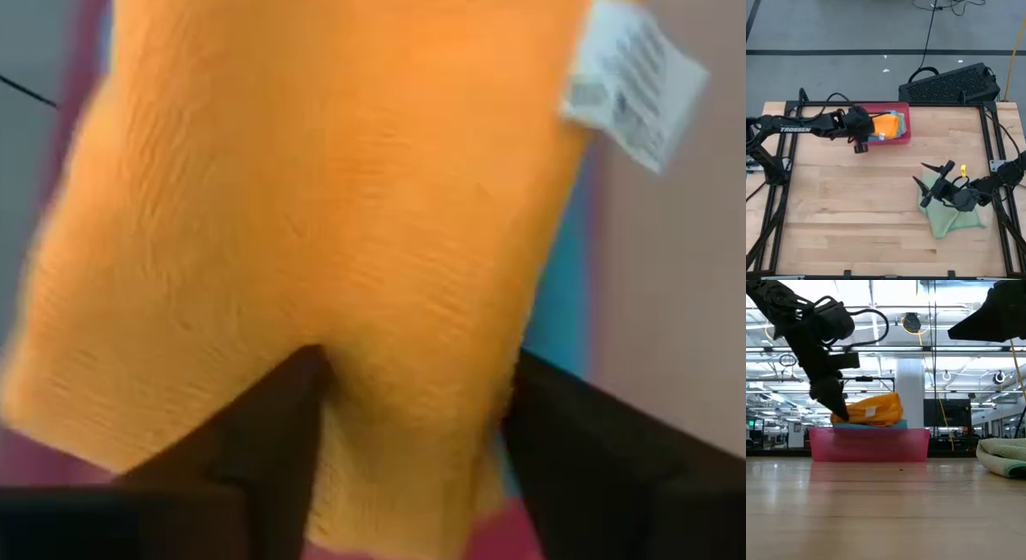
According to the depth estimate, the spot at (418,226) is 0.09 meters from the camera.
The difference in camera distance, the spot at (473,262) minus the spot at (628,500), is 0.03 meters.
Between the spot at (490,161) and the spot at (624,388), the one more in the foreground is the spot at (490,161).
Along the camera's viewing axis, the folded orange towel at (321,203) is 0.10 meters out.
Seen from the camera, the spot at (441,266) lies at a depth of 0.09 meters.
